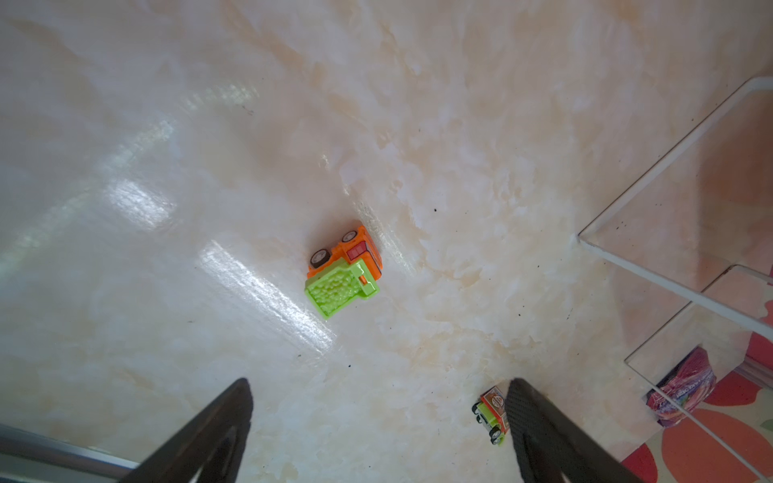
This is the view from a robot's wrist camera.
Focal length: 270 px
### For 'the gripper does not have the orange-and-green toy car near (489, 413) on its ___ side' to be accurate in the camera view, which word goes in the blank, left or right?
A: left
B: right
A

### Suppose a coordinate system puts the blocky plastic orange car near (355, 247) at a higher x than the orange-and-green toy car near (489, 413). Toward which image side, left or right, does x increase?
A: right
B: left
B

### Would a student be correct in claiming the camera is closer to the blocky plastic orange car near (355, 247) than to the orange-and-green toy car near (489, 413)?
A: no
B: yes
B

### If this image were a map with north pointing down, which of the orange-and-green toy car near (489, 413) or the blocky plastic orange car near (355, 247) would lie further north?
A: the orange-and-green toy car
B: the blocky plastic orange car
A

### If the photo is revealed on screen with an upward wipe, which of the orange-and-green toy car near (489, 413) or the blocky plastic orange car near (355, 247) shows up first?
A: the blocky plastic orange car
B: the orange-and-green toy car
B

